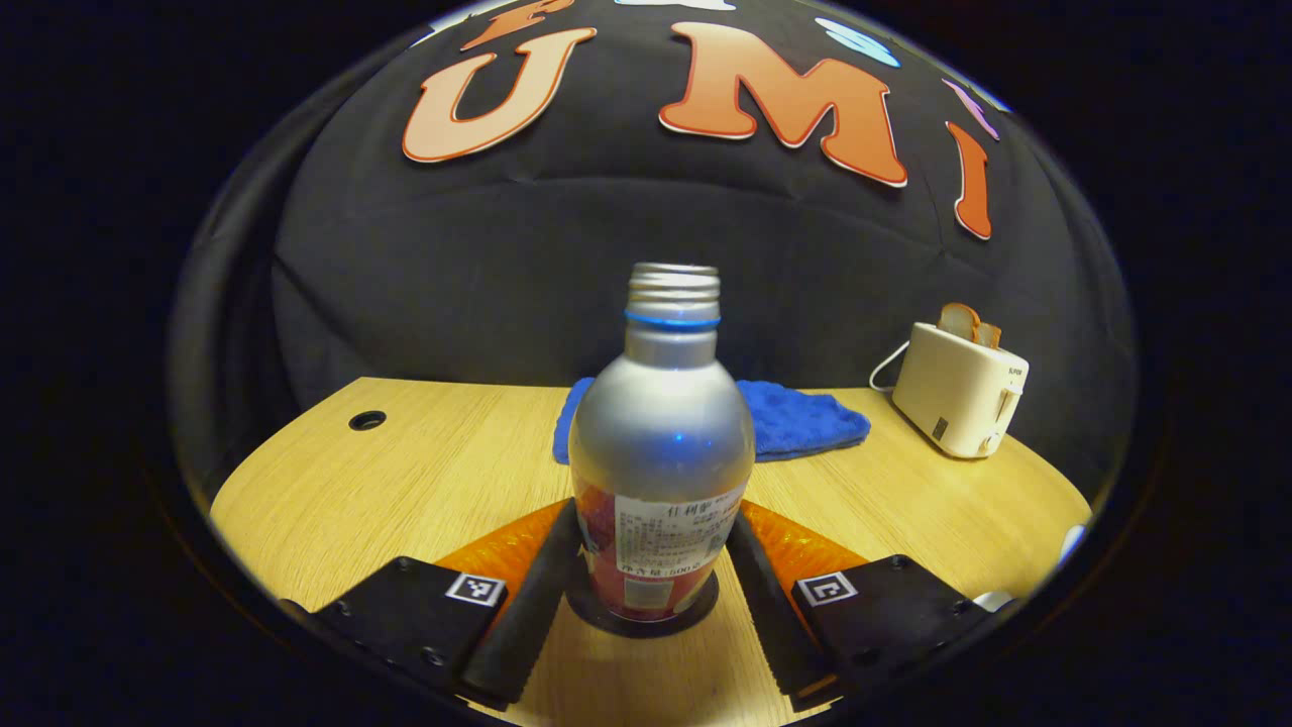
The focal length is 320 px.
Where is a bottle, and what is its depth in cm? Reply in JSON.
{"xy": [661, 427], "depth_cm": 7.7}
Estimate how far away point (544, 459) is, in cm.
26.8
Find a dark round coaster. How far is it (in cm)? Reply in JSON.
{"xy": [580, 592], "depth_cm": 13.2}
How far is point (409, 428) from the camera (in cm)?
28.5
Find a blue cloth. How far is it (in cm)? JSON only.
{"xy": [804, 425], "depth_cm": 29.9}
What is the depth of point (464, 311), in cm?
36.2
